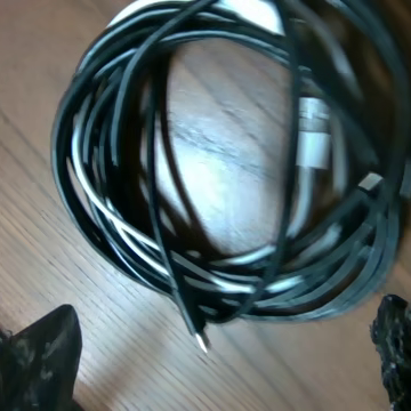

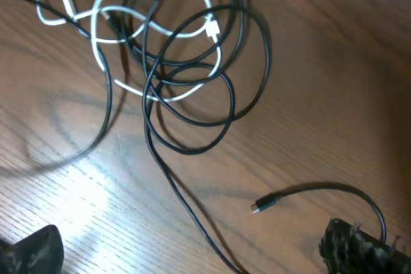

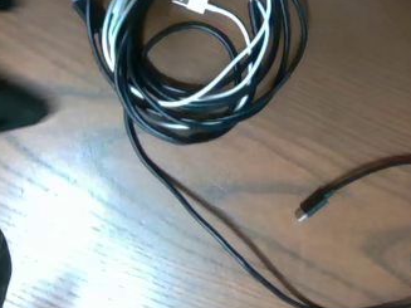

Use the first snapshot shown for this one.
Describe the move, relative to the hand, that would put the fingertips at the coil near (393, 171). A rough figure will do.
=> 60 millimeters right, then 29 millimeters up, then 48 millimeters forward
